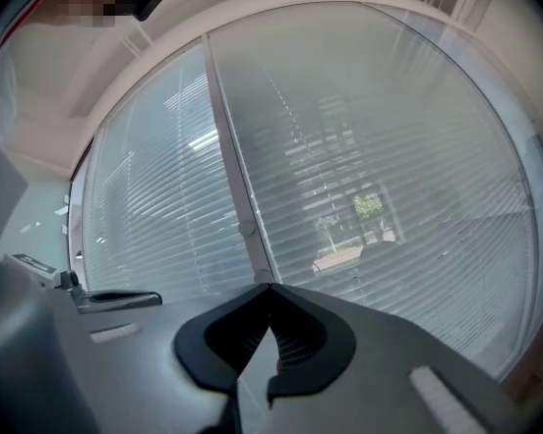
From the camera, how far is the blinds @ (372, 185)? The camera depth at the blinds @ (372, 185) is 21.7 centimetres.
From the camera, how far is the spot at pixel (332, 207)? The camera depth at the spot at pixel (332, 207) is 22.9 centimetres.
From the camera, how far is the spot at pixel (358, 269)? The camera depth at the spot at pixel (358, 269) is 20.9 centimetres.
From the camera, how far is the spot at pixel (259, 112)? The camera depth at the spot at pixel (259, 112) is 28.0 centimetres.
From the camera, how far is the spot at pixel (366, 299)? The camera depth at the spot at pixel (366, 299) is 19.9 centimetres.
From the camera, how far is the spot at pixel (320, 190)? The camera depth at the spot at pixel (320, 190) is 23.6 centimetres.
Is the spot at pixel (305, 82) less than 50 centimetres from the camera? Yes
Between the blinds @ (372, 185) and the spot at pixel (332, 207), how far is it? The real-world distance between the spot at pixel (332, 207) and the blinds @ (372, 185) is approximately 8.0 centimetres.
